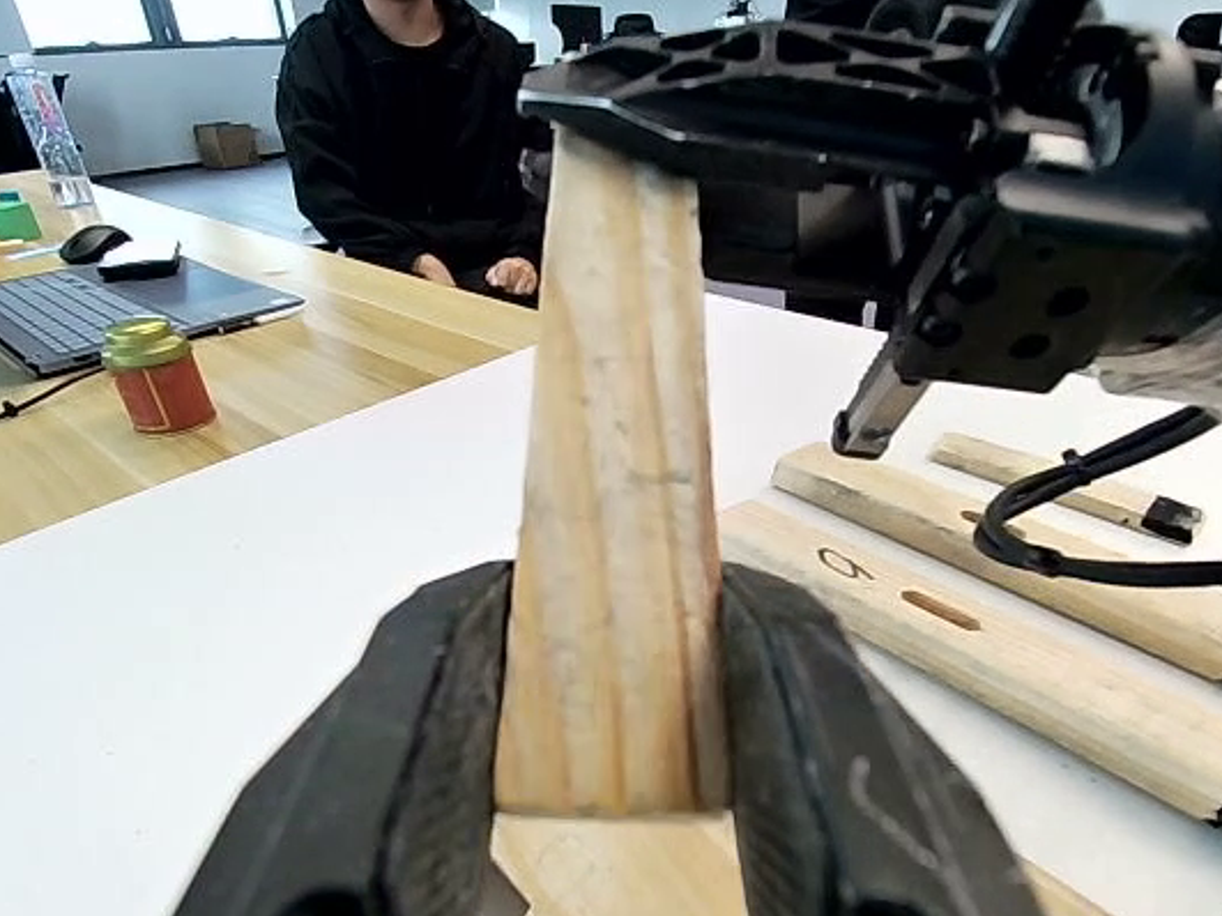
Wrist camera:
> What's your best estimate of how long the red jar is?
7.9cm
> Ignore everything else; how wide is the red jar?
5.4cm
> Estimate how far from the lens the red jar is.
47.8cm
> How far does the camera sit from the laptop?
68.8cm
